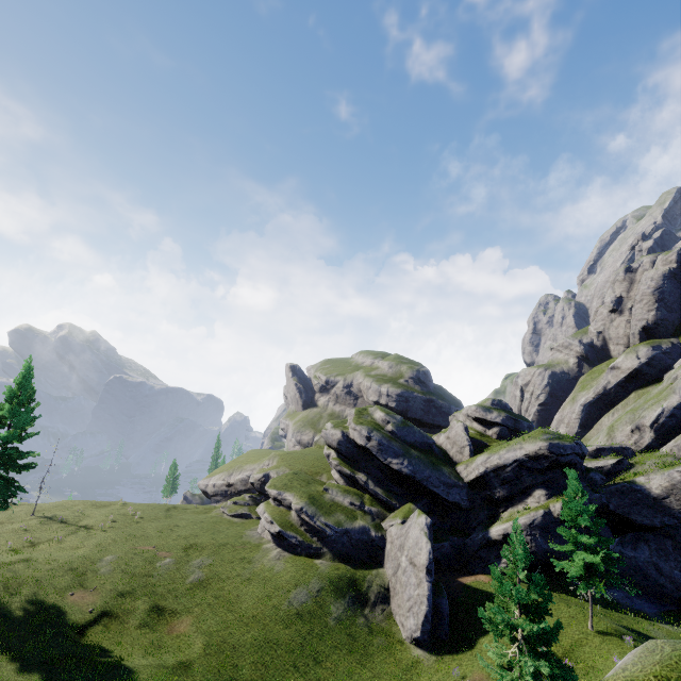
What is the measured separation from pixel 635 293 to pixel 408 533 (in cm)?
6854

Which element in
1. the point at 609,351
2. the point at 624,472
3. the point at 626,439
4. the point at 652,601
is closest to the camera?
the point at 652,601

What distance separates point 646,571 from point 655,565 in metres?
1.05

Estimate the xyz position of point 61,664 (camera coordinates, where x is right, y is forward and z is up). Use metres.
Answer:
(-15.33, 18.69, -17.78)

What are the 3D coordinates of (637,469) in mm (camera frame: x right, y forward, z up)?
(30215, 34594, -13135)

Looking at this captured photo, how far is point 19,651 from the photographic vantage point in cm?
1886

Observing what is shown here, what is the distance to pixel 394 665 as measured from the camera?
23984 mm

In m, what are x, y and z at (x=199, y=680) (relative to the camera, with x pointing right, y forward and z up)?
(-8.48, 20.47, -20.44)

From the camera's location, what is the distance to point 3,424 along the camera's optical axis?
88.4ft

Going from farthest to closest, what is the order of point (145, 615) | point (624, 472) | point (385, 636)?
point (624, 472) → point (385, 636) → point (145, 615)

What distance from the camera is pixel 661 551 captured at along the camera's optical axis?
30297 millimetres

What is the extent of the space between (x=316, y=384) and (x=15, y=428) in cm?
5440

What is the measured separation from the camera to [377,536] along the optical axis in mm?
34594

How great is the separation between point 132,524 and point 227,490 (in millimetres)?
16014

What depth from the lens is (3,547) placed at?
3058cm

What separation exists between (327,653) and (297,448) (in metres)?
41.2

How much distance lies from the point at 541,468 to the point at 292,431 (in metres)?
46.9

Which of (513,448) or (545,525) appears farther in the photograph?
(513,448)

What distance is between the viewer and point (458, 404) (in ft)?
238

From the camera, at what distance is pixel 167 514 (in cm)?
4234

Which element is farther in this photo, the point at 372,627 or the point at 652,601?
the point at 652,601

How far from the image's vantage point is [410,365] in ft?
236

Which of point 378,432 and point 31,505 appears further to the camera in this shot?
point 31,505
